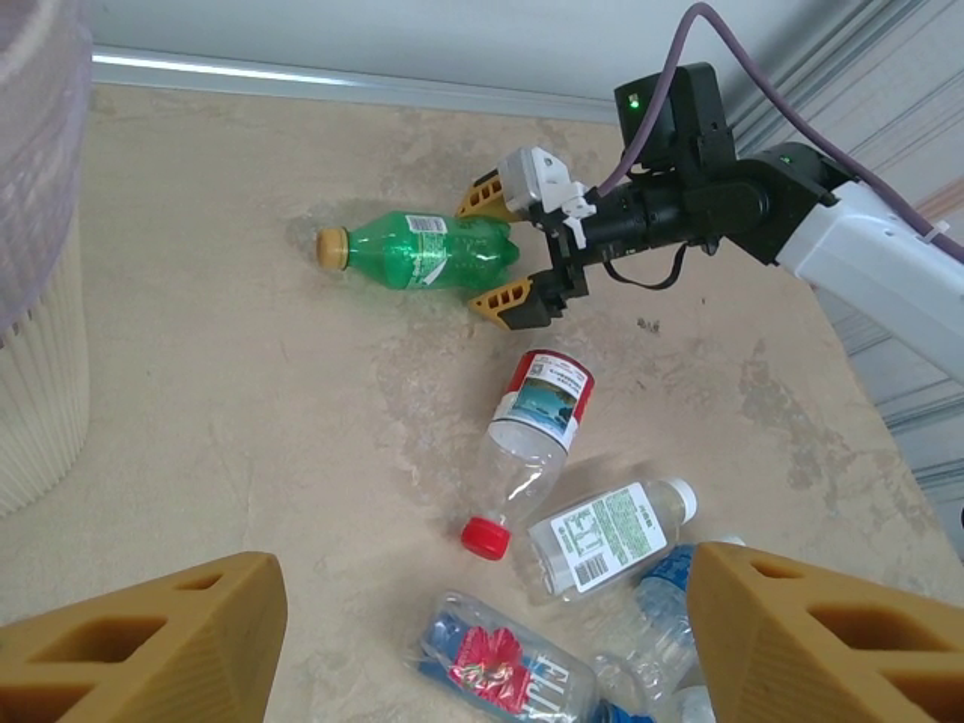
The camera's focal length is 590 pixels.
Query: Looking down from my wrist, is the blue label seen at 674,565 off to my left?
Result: no
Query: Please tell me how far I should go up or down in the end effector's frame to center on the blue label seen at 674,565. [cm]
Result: down by 26.4 centimeters
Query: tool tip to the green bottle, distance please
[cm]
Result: 36.9 centimeters
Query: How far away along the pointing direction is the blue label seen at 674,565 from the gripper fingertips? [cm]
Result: 26.1 centimeters
